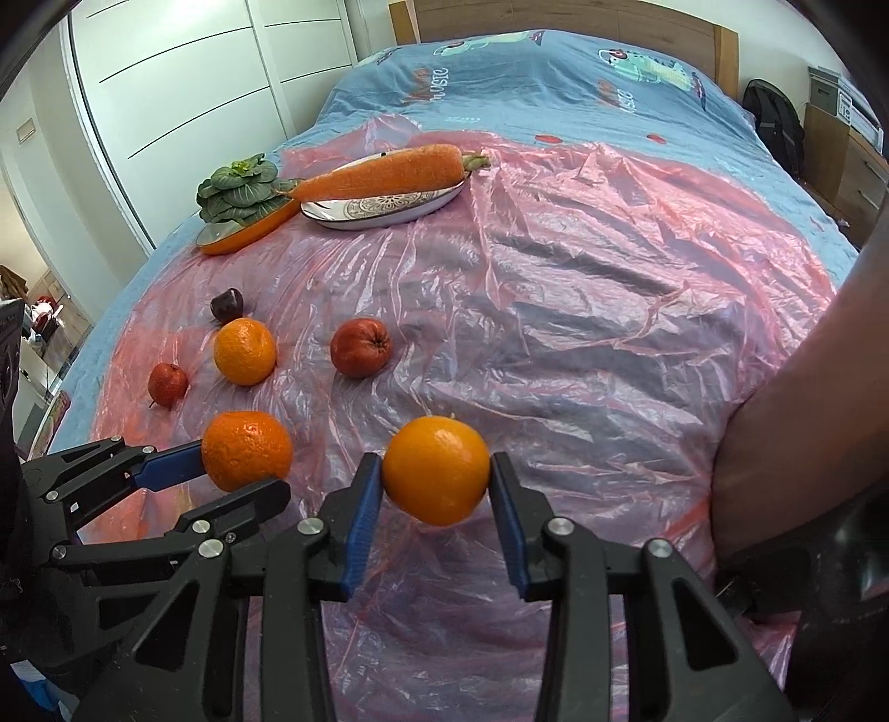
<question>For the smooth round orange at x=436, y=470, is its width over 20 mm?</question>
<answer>yes</answer>
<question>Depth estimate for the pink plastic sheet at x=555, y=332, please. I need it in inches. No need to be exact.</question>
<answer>The estimated depth of the pink plastic sheet at x=555, y=332 from the camera is 7 in.</answer>
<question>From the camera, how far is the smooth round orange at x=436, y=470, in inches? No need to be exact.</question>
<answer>The camera sees the smooth round orange at x=436, y=470 at a depth of 4 in.</answer>
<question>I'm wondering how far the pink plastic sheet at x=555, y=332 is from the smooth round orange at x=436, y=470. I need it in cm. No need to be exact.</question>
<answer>A straight line from the smooth round orange at x=436, y=470 to the pink plastic sheet at x=555, y=332 would be 11 cm long.</answer>
